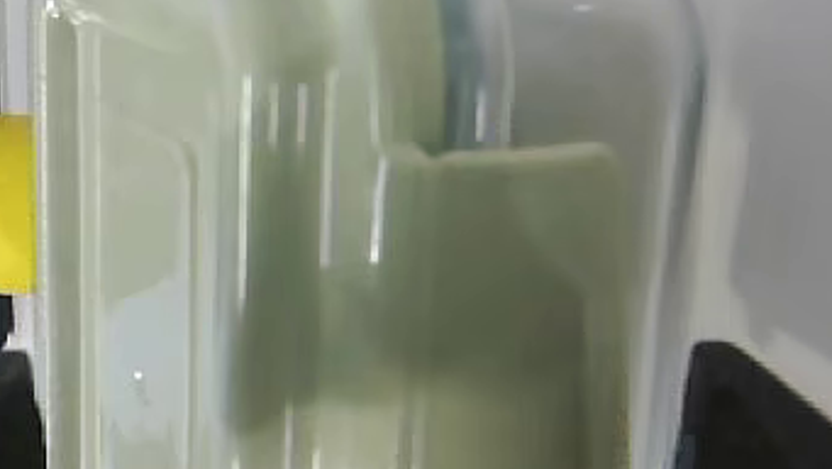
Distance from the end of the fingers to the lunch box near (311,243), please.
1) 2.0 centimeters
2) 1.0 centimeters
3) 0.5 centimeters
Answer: 1) 2.0 centimeters
